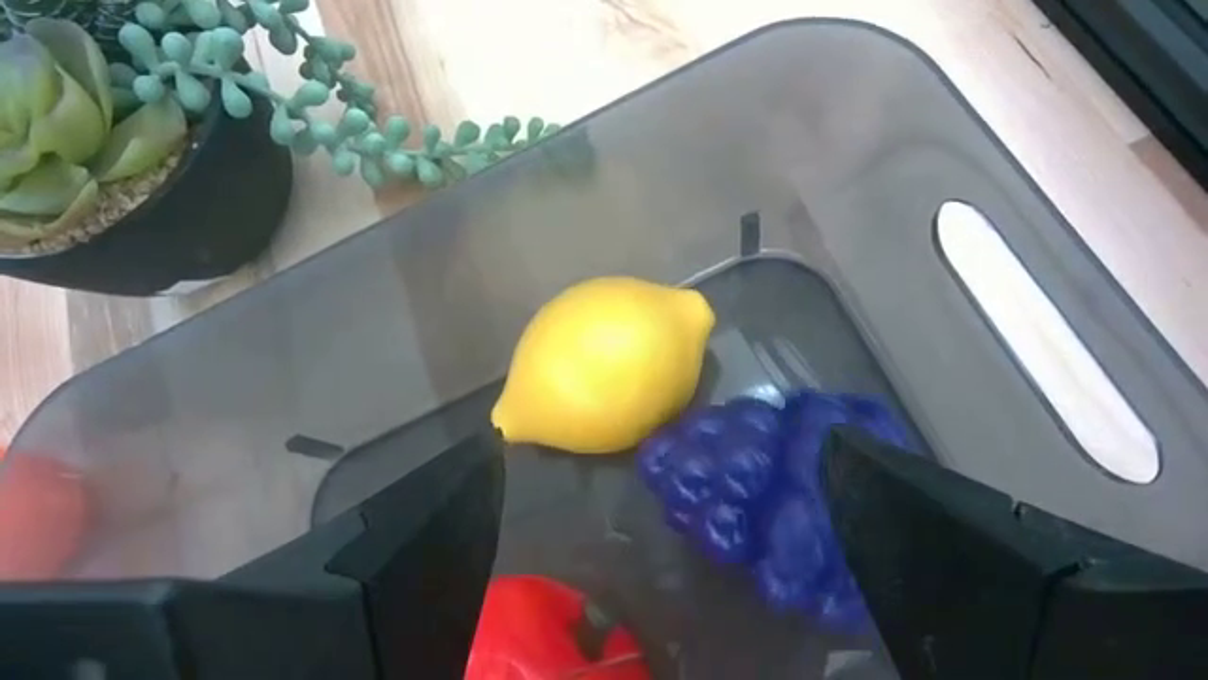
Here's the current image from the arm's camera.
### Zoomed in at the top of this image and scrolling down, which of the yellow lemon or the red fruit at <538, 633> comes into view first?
The yellow lemon

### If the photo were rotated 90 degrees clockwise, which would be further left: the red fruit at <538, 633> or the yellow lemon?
The red fruit

